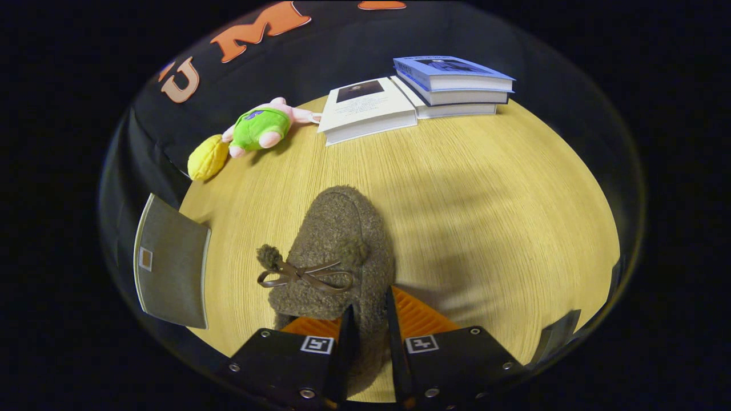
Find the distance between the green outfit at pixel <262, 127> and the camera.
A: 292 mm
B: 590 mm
A
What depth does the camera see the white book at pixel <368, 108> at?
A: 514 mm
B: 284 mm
B
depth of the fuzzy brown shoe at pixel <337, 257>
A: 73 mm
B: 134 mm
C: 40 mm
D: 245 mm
B
